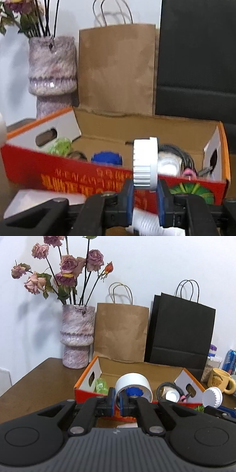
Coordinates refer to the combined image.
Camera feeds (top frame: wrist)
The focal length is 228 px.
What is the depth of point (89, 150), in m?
0.461
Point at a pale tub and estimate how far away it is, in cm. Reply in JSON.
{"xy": [28, 201], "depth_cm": 22.0}
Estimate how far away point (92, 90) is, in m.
0.555
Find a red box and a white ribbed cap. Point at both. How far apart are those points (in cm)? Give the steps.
Red box: at (111, 179), depth ≈ 25.6 cm
White ribbed cap: at (145, 164), depth ≈ 13.2 cm
Difference in the image plane ≈ 5.4 cm
Depth difference = 25.6 − 13.2 = 12.4 cm
Total distance = √(difference in the image plane² + depth difference²) = √(5.4² + 12.4²) = 13.5 cm
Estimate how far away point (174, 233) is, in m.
0.213
